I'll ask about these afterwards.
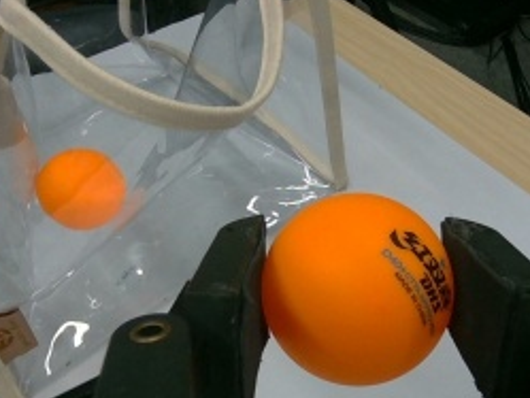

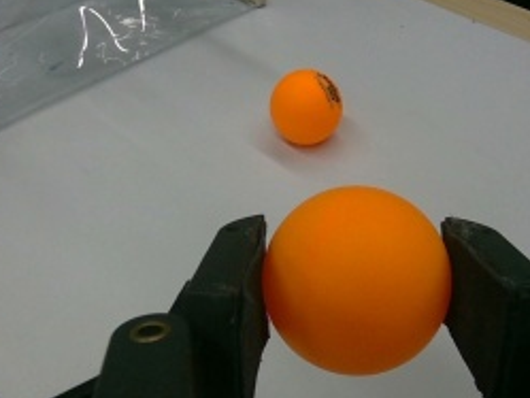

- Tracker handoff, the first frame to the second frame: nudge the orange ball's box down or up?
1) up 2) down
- 1
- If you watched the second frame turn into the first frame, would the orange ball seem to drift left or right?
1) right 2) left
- 2
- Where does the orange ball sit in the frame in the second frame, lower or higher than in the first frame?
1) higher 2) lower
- 1
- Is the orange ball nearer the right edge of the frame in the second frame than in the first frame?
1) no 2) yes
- 2
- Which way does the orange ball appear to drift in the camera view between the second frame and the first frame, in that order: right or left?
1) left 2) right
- 1
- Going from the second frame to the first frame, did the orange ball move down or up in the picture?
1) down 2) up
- 1
